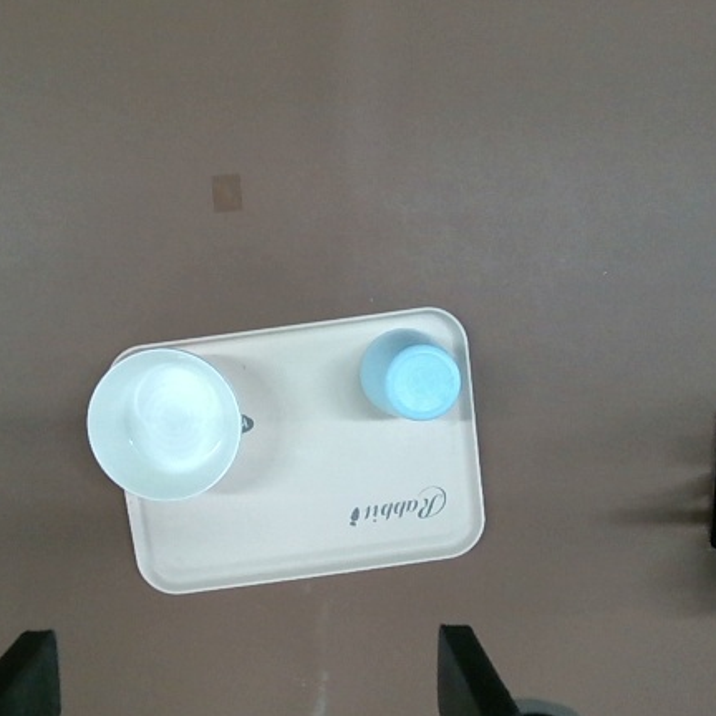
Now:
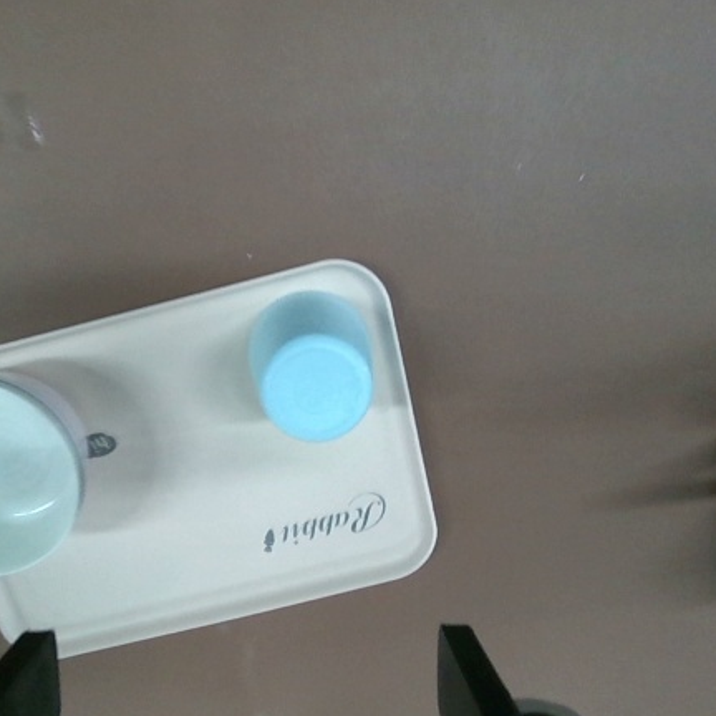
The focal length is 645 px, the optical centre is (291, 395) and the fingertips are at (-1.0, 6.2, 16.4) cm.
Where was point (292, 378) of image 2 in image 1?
[405, 373]
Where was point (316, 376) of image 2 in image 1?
[423, 372]
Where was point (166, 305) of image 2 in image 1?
[309, 325]
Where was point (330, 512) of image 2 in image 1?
[404, 499]
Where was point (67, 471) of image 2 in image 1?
[218, 437]
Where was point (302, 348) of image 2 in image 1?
[414, 353]
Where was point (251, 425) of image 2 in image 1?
[354, 423]
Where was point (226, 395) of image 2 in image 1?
[340, 397]
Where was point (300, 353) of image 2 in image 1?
[413, 356]
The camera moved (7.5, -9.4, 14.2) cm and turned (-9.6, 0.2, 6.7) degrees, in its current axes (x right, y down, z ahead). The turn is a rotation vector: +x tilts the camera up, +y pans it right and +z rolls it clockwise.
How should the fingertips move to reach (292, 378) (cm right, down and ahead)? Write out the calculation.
In image 1: (405, 373)
Lens distortion: small
Without the rotation = (405, 373) rotated by (9.6, -0.2, -6.7) degrees = (395, 250)
Disparity in y = 250 − 378 = -128 px
Pixels from centre = 250 − 395 = -145 px
Depth = (focal length × move down − pixels from centre × move ahead) ÷ disparity = (645 × (-9.4) − (-145) × 14.2) ÷ (-128) = (-6063 − (-2059)) ÷ (-128) = -4004 ÷ (-128) = 31.3 cm
Right of the camera = (x − centre x) × depth ÷ focal length = (292 − 291) × 31.3 ÷ 645 = 0.0 cm
Down from the camera = (y − centre y) × depth ÷ focal length = (378 − 395) × 31.3 ÷ 645 = -0.8 cm
From the fingertips = (right, down, depth) − fingertips = (0.0, -0.8, 31.3) − (-1.0, 6.2, 16.4) = (1.0, -7.0, 14.9) cm
Would the fingertips close on that exact spot? no
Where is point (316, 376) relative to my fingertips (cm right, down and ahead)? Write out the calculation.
In image 1: (423, 372)
Lens distortion: small
Without the rotation = (423, 372) rotated by (9.6, -0.2, -6.7) degrees = (414, 247)
Disparity in y = 247 − 376 = -129 px
Pixels from centre = 247 − 395 = -148 px
Depth = (focal length × move down − pixels from centre × move ahead) ÷ disparity = (645 × (-9.4) − (-148) × 14.2) ÷ (-129) = (-6063 − (-2101.6)) ÷ (-129) = -3961.4 ÷ (-129) = 30.7 cm
Right of the camera = (x − centre x) × depth ÷ focal length = (316 − 291) × 30.7 ÷ 645 = 1.2 cm
Down from the camera = (y − centre y) × depth ÷ focal length = (376 − 395) × 30.7 ÷ 645 = -0.9 cm
From the fingertips = (right, down, depth) − fingertips = (1.2, -0.9, 30.7) − (-1.0, 6.2, 16.4) = (2.2, -7.1, 14.3) cm
Would the fingertips close on that exact spot? no
